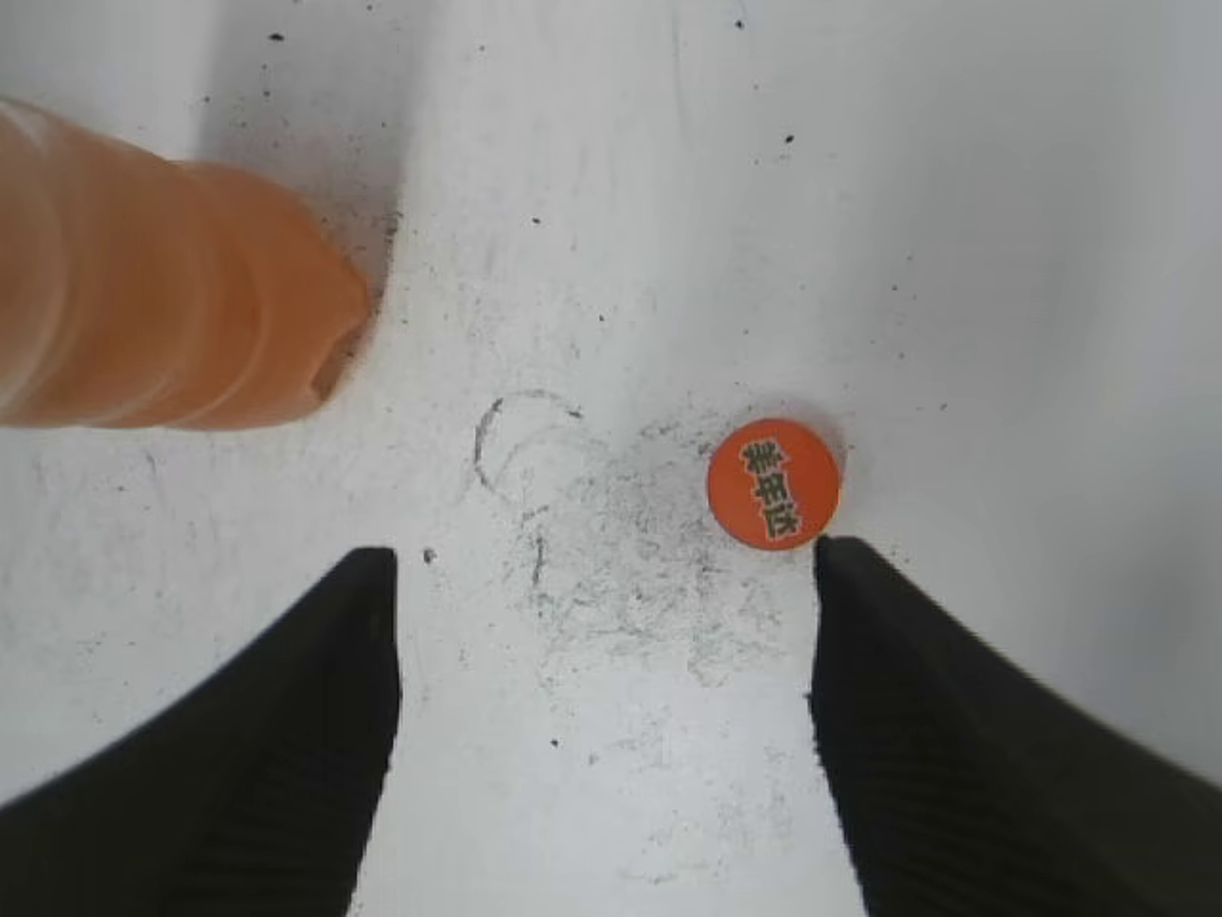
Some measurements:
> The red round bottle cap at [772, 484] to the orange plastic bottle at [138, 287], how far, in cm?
12.8
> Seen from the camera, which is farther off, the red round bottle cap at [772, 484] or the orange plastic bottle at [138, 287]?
red round bottle cap
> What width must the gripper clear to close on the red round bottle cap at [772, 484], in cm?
2.8
